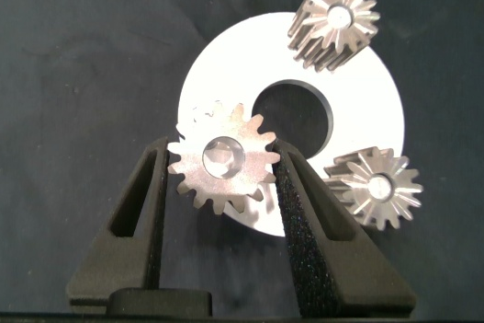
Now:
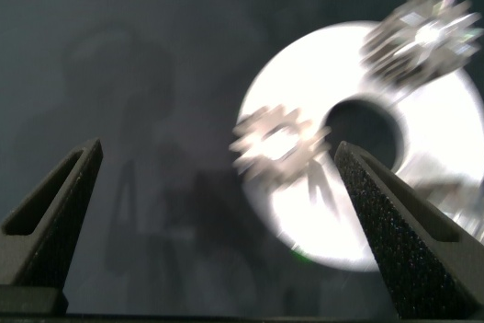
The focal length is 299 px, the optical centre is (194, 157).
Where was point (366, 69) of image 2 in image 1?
[292, 52]
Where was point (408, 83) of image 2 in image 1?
[326, 63]
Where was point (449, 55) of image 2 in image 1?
[351, 35]
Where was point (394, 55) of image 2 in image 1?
[308, 40]
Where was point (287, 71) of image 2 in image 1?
[219, 61]
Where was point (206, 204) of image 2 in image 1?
hidden
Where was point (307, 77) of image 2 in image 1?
[237, 65]
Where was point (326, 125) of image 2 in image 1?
[259, 108]
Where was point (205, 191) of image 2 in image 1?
hidden
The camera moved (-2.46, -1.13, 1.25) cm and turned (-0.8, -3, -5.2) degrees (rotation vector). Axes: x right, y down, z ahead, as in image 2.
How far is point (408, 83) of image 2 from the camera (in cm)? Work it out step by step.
Match in image 1: (326, 63)
Lens distortion: small
Without the rotation = (326, 63) rotated by (0.8, 3, 5.2) degrees = (354, 69)
Shift in x = 354 - 408 = -54 px
Pixels from centre = 354 - 194 = 160 px
Depth = (focal length * move right - pixels from centre * move ahead) / shift = (299 * (-2.46) - 160 * 1.25) / (-54) = (-735.54 - 200) / (-54) = -935.54 / (-54) = 17.3 cm
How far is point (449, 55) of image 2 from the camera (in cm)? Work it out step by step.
Match in image 1: (351, 35)
Lens distortion: small
Without the rotation = (351, 35) rotated by (0.8, 3, 5.2) degrees = (384, 42)
Shift in x = 384 - 449 = -65 px
Pixels from centre = 384 - 194 = 190 px
Depth = (focal length * move right - pixels from centre * move ahead) / shift = (299 * (-2.46) - 190 * 1.25) / (-65) = (-735.54 - 237.5) / (-65) = -973.04 / (-65) = 15.0 cm
